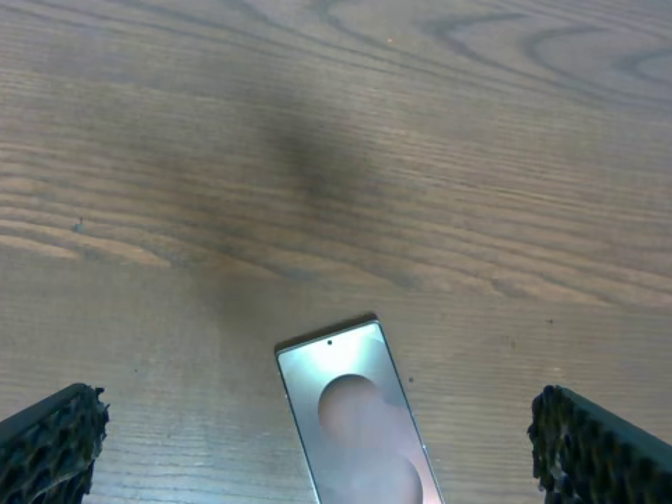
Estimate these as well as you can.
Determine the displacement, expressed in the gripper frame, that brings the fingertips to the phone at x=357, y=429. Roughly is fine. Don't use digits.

Right two centimetres, then down sixteen centimetres, then forward fourteen centimetres

